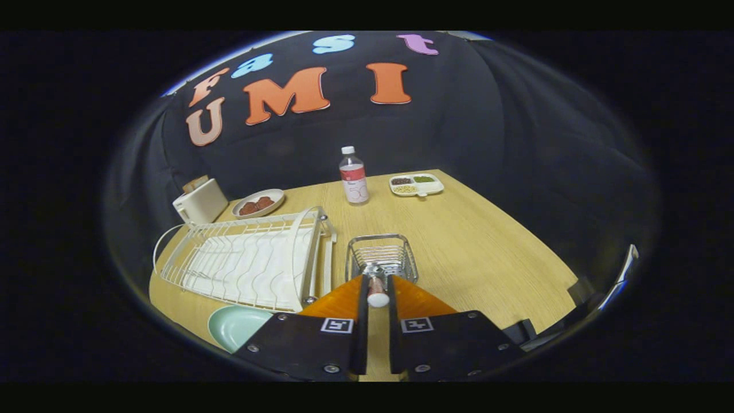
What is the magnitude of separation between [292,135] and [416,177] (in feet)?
1.52

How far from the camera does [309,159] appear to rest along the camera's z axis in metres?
0.63

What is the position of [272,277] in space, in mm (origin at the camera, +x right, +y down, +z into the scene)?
(-188, 137, 299)

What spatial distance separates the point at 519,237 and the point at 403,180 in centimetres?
39.7

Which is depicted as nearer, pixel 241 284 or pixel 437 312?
pixel 437 312

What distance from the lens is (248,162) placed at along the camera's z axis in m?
0.59

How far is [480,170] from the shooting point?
0.71 meters

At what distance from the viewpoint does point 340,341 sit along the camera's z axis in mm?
63

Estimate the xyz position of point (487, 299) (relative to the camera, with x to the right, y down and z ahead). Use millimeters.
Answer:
(178, 150, 222)

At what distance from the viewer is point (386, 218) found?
0.44 meters

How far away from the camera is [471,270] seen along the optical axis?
280 mm

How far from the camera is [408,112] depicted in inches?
22.38

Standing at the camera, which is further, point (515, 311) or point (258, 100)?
point (258, 100)

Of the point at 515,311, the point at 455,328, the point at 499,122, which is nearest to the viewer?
the point at 455,328

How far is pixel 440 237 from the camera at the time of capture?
36.7 centimetres

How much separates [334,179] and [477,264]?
1.893 feet

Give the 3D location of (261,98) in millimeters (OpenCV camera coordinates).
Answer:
(-390, -467, 454)

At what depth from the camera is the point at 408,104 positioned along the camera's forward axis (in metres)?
0.55

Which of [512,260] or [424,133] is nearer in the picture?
[512,260]

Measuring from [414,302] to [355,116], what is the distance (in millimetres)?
645

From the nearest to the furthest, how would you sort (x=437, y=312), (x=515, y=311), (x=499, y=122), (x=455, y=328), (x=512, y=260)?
(x=455, y=328)
(x=437, y=312)
(x=515, y=311)
(x=512, y=260)
(x=499, y=122)

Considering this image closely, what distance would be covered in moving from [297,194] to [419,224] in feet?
1.39

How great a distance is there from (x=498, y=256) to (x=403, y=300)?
0.945ft
